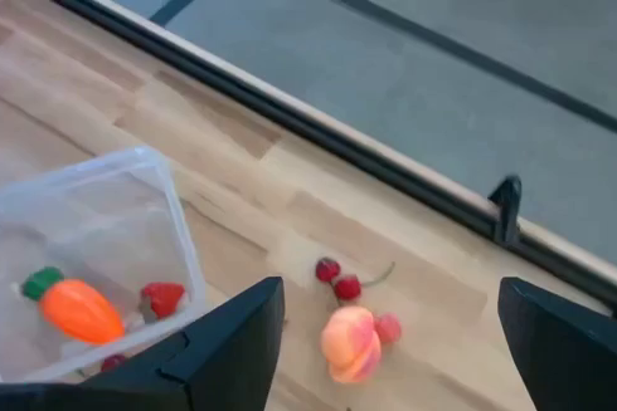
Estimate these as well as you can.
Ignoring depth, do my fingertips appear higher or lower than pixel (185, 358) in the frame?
higher

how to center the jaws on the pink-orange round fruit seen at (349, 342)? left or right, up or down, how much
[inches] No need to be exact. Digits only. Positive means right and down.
[-1, 6]

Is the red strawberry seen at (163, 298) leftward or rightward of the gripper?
left

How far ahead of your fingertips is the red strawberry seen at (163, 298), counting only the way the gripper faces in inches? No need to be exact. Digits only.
9

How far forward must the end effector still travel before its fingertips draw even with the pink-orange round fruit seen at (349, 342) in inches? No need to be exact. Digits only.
8

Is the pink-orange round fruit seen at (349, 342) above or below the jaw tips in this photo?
below

